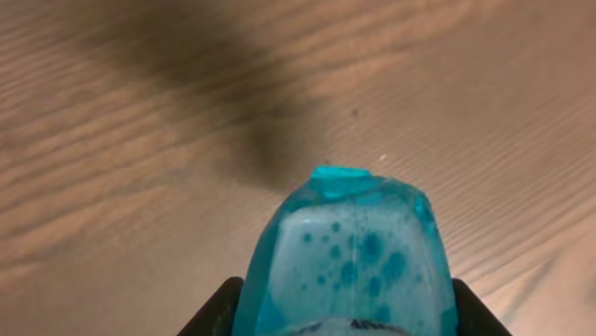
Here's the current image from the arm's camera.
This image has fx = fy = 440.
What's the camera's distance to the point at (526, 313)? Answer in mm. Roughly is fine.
About 295 millimetres from the camera.

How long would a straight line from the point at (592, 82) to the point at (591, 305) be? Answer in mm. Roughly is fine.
Approximately 165 millimetres.

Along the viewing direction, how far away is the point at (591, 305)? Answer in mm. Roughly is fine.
About 297 millimetres.

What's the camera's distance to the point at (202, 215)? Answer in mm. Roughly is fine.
Roughly 283 millimetres.

